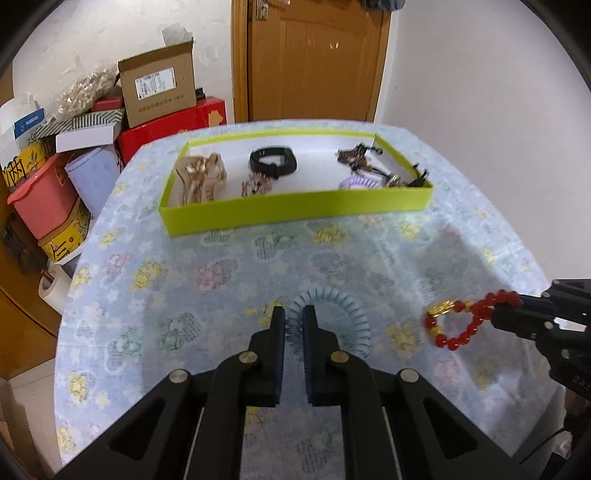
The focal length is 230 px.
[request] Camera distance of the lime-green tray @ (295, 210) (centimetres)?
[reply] 19.7cm
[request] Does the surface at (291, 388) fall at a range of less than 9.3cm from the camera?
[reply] nope
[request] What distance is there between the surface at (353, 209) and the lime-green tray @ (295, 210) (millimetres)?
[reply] 57mm
